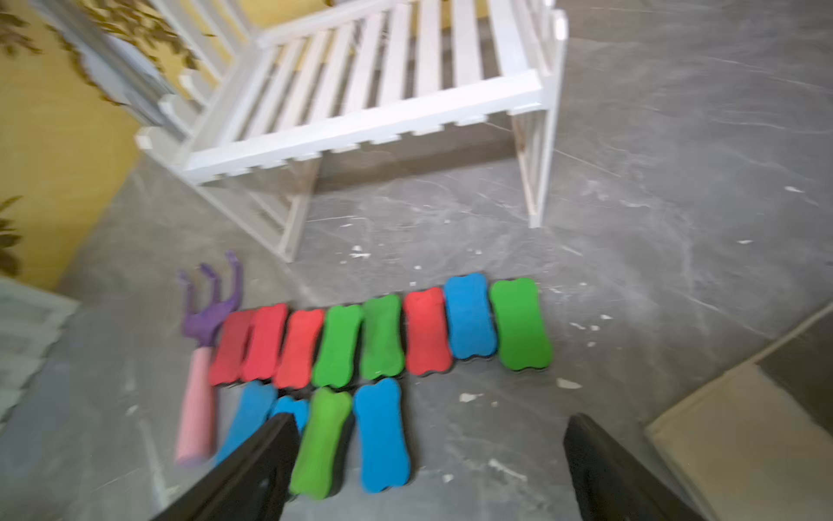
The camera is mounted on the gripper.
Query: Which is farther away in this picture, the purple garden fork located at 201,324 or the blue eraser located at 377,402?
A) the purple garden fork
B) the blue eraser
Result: A) the purple garden fork
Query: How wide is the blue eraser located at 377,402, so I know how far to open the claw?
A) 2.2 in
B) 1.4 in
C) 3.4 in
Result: B) 1.4 in
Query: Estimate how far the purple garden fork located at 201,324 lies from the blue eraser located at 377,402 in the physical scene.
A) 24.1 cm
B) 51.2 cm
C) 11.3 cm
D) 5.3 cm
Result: A) 24.1 cm
